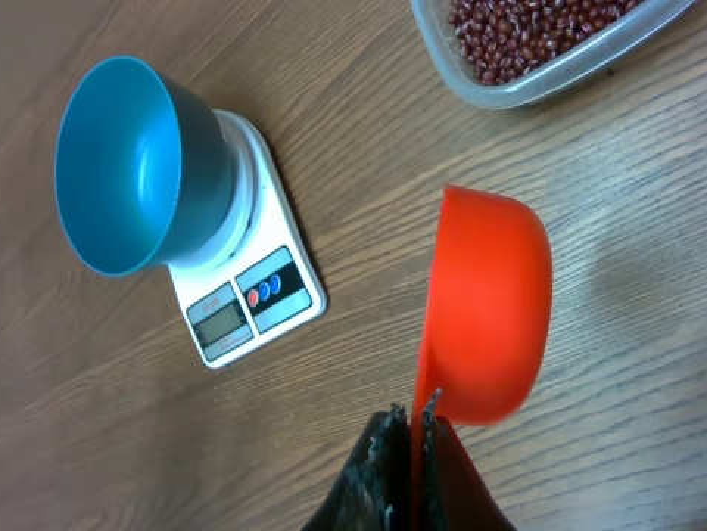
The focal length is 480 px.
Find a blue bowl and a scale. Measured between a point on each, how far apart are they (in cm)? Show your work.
Blue bowl: pixel (142, 152), depth ~ 43.0 cm
Scale: pixel (246, 286), depth ~ 41.1 cm
Gap across the image ~ 15.8 cm
Depth gap = 43.0 - 41.1 = 1.9 cm
Straight-line distance = sqrt(gap across the image**2 + depth gap**2) = sqrt(15.8**2 + 1.9**2) = 15.9 cm
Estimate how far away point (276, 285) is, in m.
0.397
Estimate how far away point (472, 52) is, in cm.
28.5
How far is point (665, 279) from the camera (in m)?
0.280
